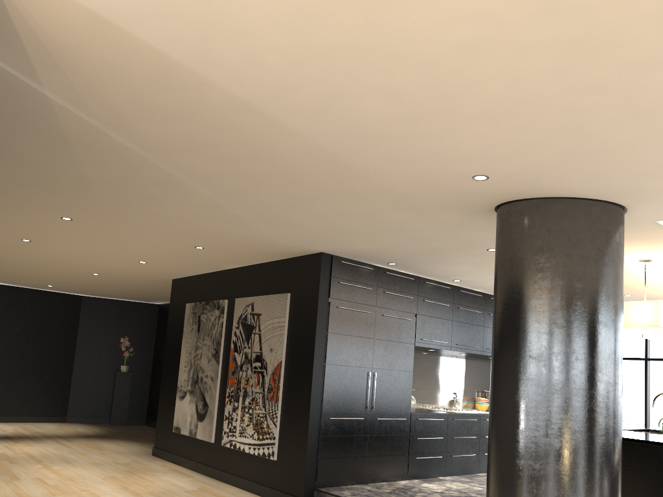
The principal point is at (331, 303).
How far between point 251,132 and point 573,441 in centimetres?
279

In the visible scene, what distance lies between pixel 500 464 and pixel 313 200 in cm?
234

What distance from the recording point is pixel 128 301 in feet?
42.1

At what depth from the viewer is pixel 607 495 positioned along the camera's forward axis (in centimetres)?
370

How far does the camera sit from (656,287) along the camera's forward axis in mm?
6815

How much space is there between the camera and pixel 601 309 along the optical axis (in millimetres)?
3831

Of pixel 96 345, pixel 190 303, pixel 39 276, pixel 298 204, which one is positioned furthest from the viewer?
pixel 96 345

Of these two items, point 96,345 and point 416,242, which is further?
point 96,345

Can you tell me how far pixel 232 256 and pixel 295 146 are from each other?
3641 mm

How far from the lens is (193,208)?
4.88 m

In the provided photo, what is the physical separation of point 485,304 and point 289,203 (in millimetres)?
4448

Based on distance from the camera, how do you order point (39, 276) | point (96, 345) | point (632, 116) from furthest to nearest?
point (96, 345) > point (39, 276) > point (632, 116)

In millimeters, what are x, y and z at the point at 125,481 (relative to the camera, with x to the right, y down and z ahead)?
(-2417, 2093, 6698)

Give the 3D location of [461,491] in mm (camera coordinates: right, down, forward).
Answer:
(1471, 2124, 6446)

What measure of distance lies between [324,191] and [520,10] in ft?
7.49

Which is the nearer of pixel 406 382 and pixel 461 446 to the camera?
pixel 406 382

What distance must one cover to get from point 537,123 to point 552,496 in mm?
2324

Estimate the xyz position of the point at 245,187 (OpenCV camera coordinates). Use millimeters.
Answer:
(-636, -853, 4204)

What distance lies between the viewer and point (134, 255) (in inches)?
285

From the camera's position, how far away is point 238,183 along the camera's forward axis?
4.13 metres

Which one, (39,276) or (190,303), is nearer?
(190,303)

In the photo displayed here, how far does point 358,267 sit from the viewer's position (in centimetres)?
653

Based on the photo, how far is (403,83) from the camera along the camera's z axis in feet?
8.41
